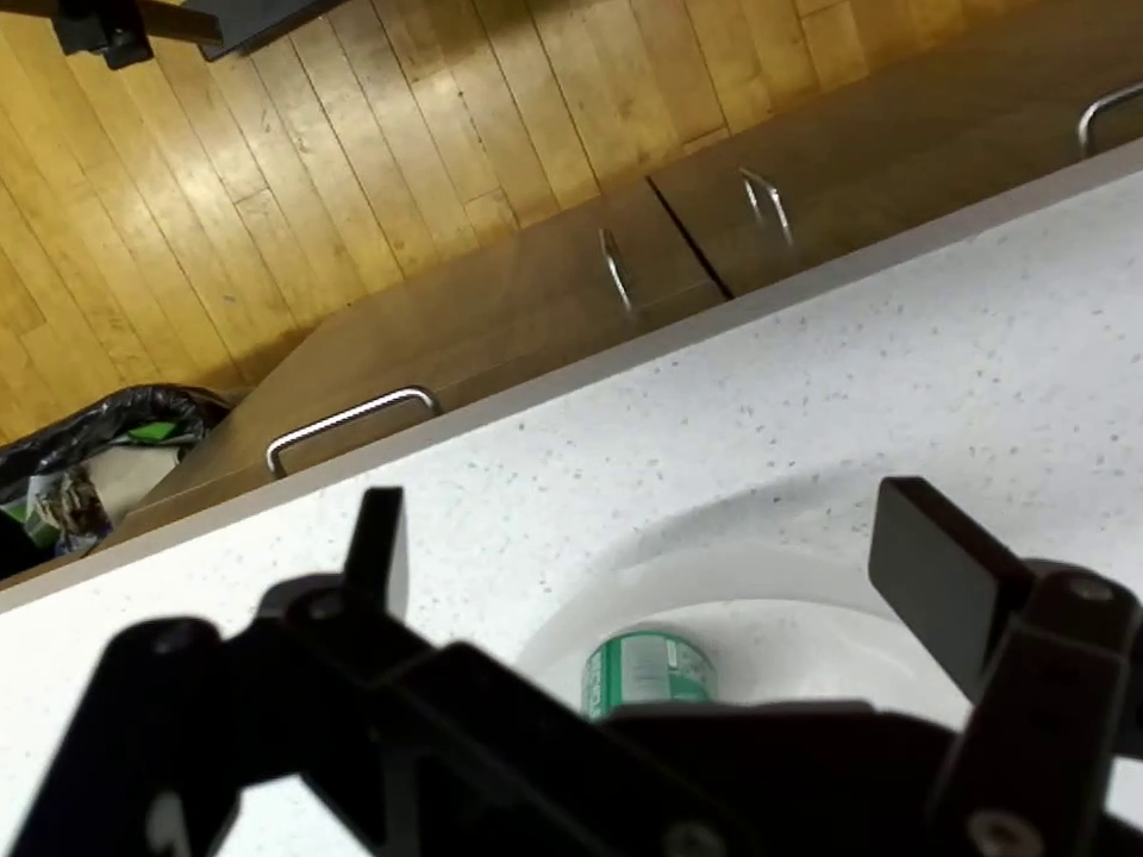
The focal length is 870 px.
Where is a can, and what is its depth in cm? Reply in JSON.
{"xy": [648, 670], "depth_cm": 34.8}
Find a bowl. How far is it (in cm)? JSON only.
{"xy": [767, 575], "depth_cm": 35.4}
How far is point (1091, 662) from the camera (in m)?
0.096
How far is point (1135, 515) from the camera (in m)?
0.329
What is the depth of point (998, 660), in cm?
9.7
